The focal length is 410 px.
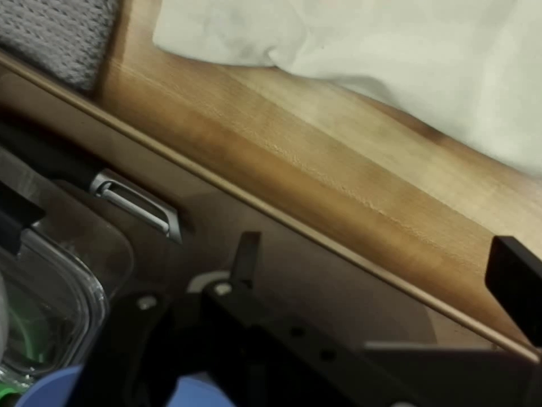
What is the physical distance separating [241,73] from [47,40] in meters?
0.12

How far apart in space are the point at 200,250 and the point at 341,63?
15.7 cm

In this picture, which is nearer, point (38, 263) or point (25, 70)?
point (25, 70)

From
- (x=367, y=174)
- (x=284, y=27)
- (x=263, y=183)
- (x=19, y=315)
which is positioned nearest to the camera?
(x=284, y=27)

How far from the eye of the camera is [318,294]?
27.9 centimetres

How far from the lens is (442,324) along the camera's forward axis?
10.25 inches

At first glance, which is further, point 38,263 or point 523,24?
point 38,263

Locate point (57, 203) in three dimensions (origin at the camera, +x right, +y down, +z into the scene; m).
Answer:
(-0.141, 0.000, 0.287)

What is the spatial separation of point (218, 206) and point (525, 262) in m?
0.19

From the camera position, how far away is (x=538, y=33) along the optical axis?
0.600 feet

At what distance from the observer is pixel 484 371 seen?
86 millimetres

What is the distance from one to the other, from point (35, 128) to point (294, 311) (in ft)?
0.70

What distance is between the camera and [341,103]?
9.07 inches

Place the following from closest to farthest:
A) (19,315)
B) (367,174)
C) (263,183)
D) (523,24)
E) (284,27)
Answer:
(523,24) < (284,27) < (367,174) < (263,183) < (19,315)

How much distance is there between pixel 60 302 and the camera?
302 mm

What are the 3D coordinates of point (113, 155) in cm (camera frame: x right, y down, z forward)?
(-10.3, -3.2, 28.0)

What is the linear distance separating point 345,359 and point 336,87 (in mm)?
177

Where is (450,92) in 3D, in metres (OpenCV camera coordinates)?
(0.090, -0.056, 0.201)

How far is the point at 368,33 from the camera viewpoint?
20.7 centimetres

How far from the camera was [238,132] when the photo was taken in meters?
0.26

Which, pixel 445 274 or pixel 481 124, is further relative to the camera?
pixel 445 274

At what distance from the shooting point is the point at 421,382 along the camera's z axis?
0.08m

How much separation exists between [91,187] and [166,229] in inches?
1.98
